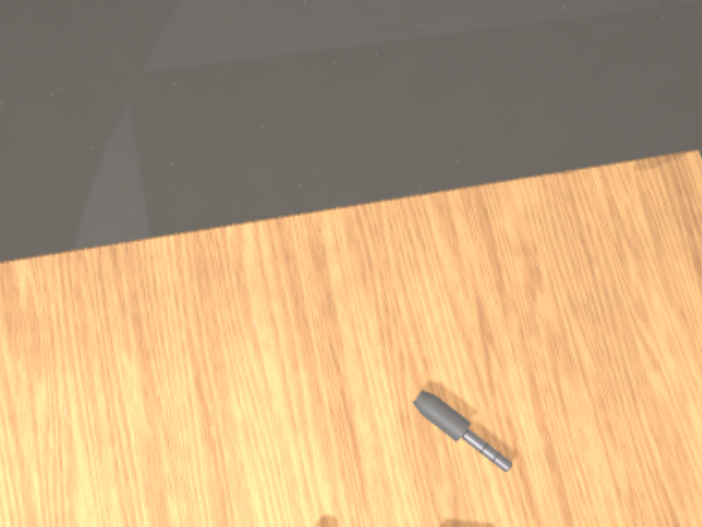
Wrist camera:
Quick one: depth of the plug at [457, 426], in m?
Answer: 0.365 m
What distance separates the spot at pixel [242, 282] from the camera, in m?
Answer: 0.400 m
Tell me if the spot at pixel [122, 124] is beyond 0.9 m from the camera.
Answer: yes
depth of the spot at pixel [583, 448]
In m, please.
Answer: 0.377 m
What's the depth to the spot at pixel [378, 452], in m?
Answer: 0.370 m
